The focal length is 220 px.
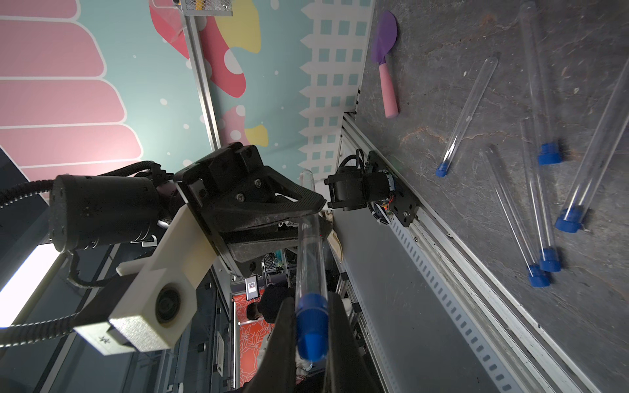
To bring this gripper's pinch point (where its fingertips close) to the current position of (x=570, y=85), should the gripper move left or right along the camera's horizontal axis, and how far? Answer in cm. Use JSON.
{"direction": "right", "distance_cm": 25.1}

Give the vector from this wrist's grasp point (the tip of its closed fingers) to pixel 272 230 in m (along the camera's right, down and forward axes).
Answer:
(-0.030, -0.022, 0.079)

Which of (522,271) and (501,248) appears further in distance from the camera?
(501,248)

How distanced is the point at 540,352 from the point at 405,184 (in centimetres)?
28.9

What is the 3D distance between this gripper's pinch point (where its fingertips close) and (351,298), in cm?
84.4

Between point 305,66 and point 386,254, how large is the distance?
0.526 meters

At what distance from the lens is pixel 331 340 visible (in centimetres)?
6.6

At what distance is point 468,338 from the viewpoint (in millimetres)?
353

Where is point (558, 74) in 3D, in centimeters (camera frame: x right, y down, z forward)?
(24.8, -10.8, 21.9)

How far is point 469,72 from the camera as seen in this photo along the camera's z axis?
0.305 meters

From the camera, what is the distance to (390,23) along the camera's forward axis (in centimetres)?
44.3

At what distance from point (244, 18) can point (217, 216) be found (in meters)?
0.546

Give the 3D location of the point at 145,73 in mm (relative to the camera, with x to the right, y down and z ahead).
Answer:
(-405, -270, 542)

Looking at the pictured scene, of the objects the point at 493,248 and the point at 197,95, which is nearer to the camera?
the point at 493,248

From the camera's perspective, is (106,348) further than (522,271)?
No

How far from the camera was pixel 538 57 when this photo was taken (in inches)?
9.12

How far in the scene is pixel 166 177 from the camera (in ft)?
0.729

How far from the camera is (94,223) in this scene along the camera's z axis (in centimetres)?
17.2

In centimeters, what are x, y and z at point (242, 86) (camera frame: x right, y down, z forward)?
(-18.5, -26.9, 61.1)

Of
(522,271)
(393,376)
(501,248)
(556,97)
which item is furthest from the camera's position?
(393,376)

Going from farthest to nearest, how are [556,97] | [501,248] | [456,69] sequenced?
[456,69] → [501,248] → [556,97]

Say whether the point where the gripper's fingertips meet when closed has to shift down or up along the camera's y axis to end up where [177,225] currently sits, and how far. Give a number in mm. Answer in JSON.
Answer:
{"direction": "up", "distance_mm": 27}

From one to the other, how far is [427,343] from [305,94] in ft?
2.150

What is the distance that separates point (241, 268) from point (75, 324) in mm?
97

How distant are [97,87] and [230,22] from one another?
1.177ft

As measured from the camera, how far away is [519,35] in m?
0.245

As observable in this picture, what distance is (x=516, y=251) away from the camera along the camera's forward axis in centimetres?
27.3
